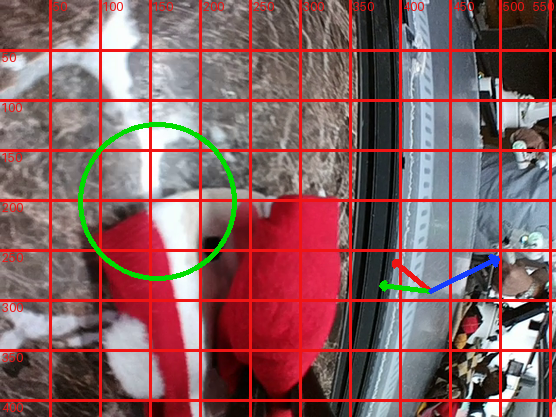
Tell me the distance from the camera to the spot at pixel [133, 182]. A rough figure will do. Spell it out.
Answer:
Seven centimetres
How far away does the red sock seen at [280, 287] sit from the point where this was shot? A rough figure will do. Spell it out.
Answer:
Seven centimetres
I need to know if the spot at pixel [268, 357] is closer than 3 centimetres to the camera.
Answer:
No
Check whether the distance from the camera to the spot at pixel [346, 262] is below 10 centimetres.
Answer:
No
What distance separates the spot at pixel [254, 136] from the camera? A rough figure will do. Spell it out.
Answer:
Nine centimetres
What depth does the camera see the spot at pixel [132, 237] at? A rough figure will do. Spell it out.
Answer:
Six centimetres
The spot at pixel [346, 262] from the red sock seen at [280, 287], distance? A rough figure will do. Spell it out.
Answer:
Eight centimetres
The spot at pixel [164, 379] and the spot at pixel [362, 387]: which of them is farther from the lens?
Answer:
The spot at pixel [362, 387]
